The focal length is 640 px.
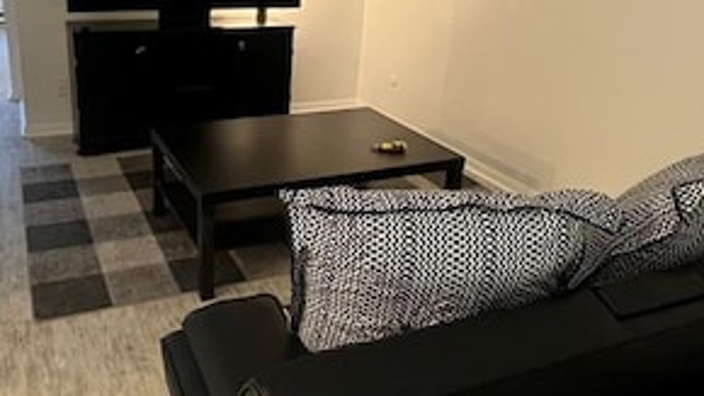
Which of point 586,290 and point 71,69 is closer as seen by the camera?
point 586,290

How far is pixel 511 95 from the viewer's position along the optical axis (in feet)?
11.4

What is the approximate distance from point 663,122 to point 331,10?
245cm

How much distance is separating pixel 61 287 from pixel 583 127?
242 centimetres

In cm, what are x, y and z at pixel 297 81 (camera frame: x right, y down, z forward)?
(-43, -87, 464)

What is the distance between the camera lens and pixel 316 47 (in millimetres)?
4582

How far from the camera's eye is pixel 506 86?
3490 millimetres

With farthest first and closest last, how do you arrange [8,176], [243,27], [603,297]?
[243,27], [8,176], [603,297]

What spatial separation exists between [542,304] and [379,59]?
3683mm

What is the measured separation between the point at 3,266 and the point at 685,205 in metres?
2.35

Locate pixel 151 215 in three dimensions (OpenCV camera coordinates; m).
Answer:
(-0.97, 0.08, 2.97)

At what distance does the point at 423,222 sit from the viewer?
1.05m

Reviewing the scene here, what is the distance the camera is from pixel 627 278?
120cm

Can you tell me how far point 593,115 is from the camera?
3.09 meters

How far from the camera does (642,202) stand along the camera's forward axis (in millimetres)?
1297

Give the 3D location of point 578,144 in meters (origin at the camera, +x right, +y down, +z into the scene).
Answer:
(1.05, -0.27, 3.18)

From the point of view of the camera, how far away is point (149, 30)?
11.6 ft

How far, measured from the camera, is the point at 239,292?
8.12ft

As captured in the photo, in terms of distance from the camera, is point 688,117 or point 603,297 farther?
point 688,117

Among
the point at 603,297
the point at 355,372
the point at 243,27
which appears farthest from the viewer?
the point at 243,27

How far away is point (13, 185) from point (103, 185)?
0.46 metres

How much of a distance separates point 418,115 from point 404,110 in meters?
0.18

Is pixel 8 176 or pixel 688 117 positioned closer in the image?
pixel 688 117
